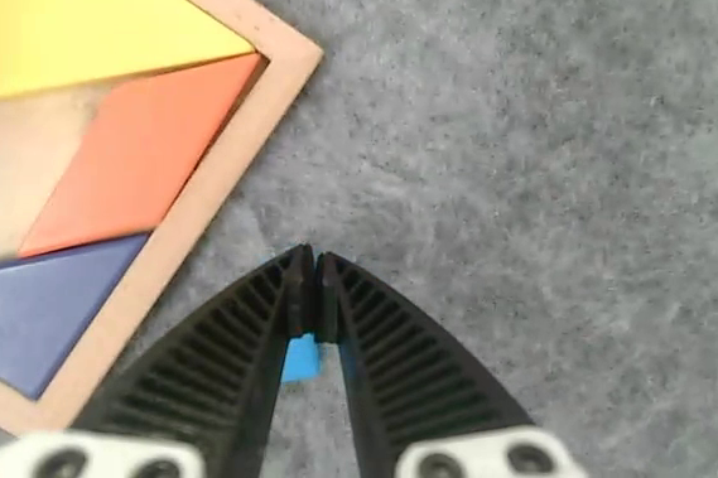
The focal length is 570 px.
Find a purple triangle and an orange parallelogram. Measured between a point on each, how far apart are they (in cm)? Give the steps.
Purple triangle: pixel (30, 308), depth ~ 14.3 cm
Orange parallelogram: pixel (131, 169), depth ~ 14.5 cm
Difference across the image ~ 4.2 cm
Depth difference = 14.5 - 14.3 = 0.2 cm
Total distance = sqrt(difference across the image**2 + depth difference**2) = sqrt(4.2**2 + 0.2**2) = 4.2 cm
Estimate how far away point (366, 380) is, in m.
0.091
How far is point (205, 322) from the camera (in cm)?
10.0
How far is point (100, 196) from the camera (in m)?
0.144
